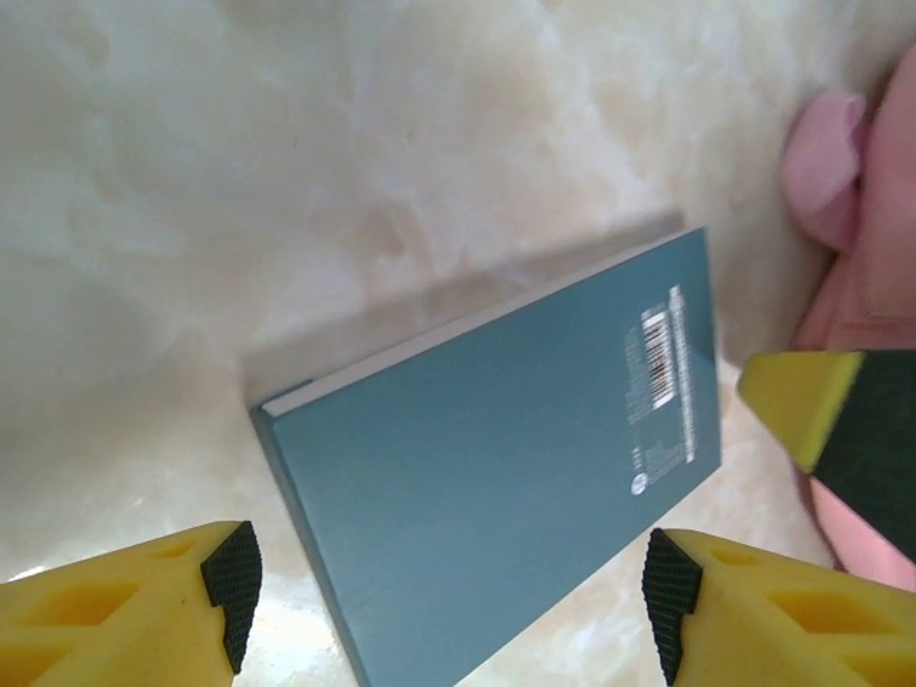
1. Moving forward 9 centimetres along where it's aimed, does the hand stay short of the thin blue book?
no
